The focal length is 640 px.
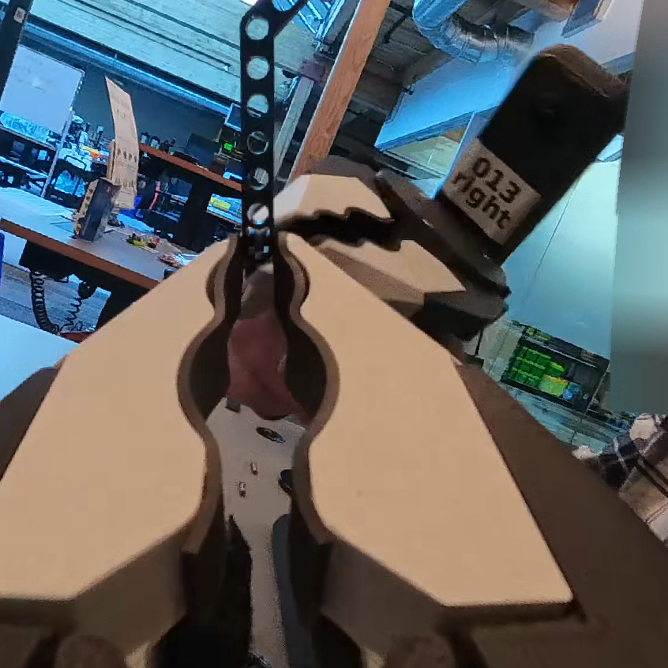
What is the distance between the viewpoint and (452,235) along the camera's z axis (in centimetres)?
26.7

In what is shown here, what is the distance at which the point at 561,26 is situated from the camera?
14.442 feet

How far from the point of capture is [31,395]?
8.5 cm

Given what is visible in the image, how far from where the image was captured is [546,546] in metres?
0.07

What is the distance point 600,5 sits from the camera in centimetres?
388.4

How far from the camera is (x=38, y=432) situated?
80 mm

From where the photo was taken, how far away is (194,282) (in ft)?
0.37

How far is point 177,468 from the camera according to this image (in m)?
0.08
